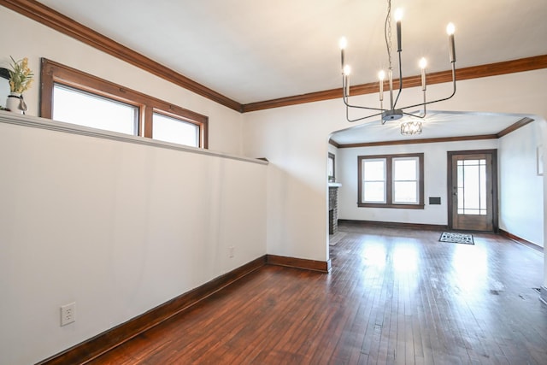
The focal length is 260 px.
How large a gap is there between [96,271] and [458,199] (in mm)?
8285

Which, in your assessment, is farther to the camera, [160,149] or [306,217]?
[306,217]

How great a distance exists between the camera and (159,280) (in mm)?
2420

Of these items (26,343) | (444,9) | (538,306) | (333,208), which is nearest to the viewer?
(26,343)

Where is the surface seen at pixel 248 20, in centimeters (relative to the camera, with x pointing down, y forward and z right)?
(-135, 219, -21)

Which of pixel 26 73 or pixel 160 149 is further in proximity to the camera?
pixel 160 149

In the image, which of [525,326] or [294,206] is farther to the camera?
[294,206]

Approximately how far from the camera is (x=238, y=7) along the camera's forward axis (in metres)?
2.03

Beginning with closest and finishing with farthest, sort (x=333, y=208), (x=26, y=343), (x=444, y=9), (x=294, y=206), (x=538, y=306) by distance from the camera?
1. (x=26, y=343)
2. (x=444, y=9)
3. (x=538, y=306)
4. (x=294, y=206)
5. (x=333, y=208)

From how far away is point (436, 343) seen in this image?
2.10 m

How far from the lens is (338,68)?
310 cm

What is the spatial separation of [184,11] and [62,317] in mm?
2379

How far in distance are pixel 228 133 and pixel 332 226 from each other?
397 cm

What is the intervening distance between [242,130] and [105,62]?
2.31 metres

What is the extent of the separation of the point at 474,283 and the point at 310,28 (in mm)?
3675

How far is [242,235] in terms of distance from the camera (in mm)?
3670

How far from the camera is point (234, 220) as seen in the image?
11.5 feet

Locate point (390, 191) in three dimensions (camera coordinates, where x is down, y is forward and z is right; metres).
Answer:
(0.26, 7.95, 3.54)

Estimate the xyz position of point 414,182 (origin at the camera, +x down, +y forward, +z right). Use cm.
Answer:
(0, 777, 416)

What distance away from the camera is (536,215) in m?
4.86

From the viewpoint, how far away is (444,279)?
3525 mm

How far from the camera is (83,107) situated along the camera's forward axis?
2.43 meters

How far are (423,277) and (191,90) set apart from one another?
160 inches
